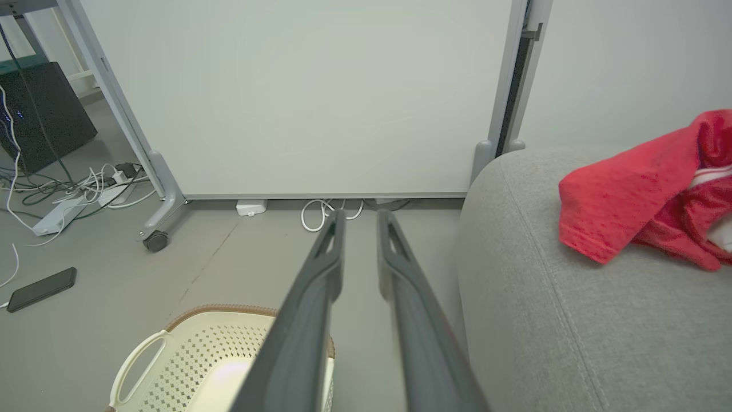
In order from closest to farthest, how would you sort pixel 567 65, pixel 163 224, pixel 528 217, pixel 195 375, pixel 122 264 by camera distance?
pixel 528 217
pixel 195 375
pixel 567 65
pixel 122 264
pixel 163 224

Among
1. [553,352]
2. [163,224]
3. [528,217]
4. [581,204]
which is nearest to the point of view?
[553,352]

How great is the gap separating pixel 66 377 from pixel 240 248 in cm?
43.9

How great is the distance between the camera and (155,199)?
1.054 metres

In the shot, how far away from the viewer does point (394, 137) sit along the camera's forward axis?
721 mm

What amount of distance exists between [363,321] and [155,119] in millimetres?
774

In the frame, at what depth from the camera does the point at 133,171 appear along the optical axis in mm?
1176

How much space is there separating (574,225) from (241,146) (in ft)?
2.552

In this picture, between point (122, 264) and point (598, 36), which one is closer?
point (598, 36)

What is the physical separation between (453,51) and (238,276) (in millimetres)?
742

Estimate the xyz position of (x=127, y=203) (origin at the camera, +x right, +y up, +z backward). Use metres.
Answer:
(-0.904, 0.003, -1.044)

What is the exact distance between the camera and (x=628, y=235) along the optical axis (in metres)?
0.221

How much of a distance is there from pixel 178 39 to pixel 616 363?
2.944 ft

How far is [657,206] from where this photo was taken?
0.212 meters

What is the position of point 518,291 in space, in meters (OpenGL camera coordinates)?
(0.156, -0.087, -0.276)

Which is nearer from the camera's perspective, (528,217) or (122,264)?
(528,217)

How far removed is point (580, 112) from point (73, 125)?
246.1 cm

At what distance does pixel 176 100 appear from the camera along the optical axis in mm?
718

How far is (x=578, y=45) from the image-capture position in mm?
550

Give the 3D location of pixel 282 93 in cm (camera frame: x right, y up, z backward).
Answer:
(-19.9, 27.3, -68.1)

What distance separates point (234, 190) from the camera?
0.882 meters

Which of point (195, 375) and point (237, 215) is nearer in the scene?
point (195, 375)

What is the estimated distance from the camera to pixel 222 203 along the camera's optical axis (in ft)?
3.252
